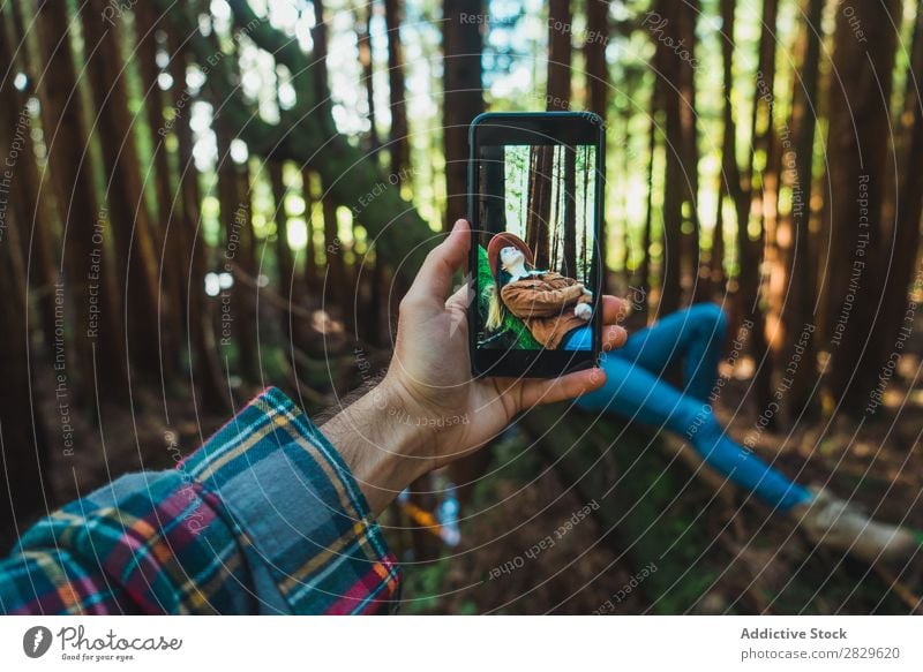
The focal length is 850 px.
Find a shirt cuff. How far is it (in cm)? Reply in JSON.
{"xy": [298, 510], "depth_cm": 42.5}
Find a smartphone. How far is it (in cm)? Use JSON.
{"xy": [535, 243], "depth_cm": 46.1}
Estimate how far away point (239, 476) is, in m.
0.431
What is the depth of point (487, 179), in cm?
46.4
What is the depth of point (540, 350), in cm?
46.8
